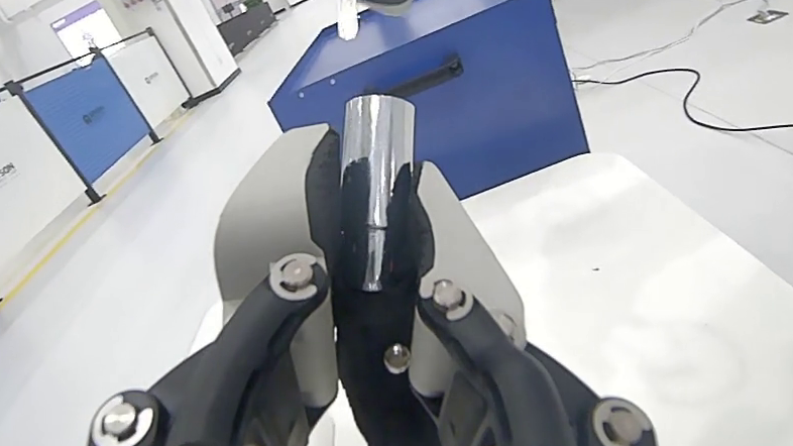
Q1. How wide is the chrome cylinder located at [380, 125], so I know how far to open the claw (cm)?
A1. approx. 1.7 cm

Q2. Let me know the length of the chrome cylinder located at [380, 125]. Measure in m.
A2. approx. 0.052 m

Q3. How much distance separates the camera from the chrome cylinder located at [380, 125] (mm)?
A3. approx. 128 mm

